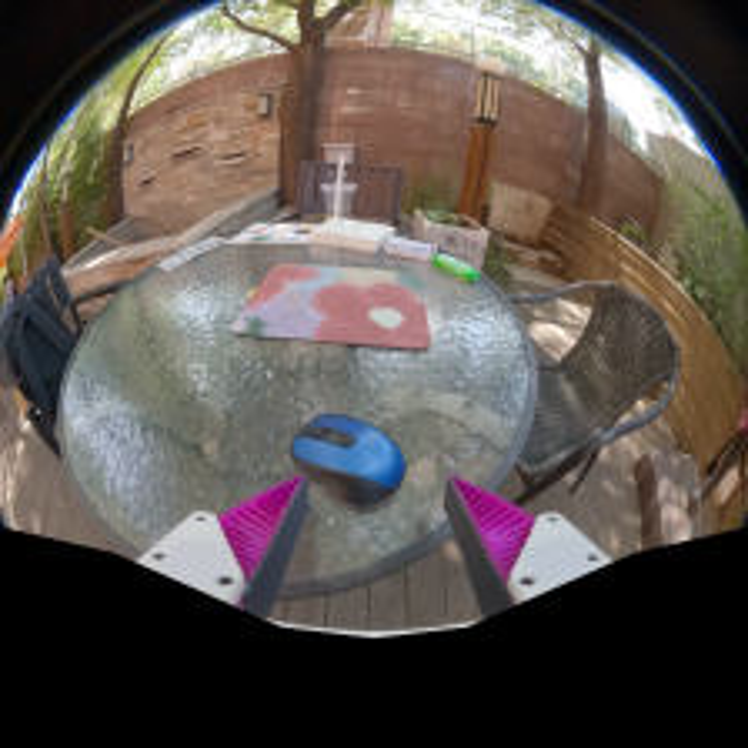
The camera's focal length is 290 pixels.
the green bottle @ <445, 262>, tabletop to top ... 21 mm
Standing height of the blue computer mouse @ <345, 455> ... 30 mm
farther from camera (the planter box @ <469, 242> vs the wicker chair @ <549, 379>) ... The planter box
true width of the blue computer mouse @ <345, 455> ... 59 mm
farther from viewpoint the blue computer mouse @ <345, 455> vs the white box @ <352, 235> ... The white box
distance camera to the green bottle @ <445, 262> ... 512 mm
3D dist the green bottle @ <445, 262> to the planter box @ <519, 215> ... 3317 mm
